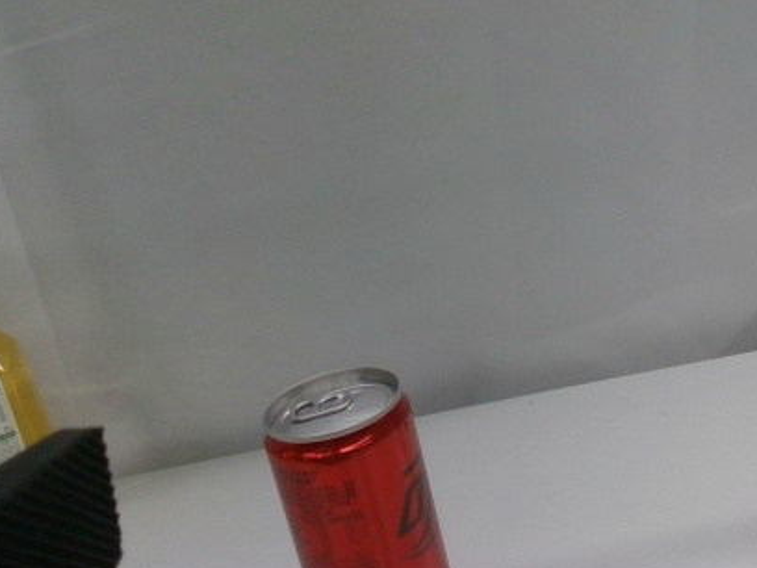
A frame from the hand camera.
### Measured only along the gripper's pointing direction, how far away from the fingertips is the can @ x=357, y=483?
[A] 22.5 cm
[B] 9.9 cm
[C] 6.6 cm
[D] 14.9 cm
D

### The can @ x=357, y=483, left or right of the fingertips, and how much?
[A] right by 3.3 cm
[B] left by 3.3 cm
B

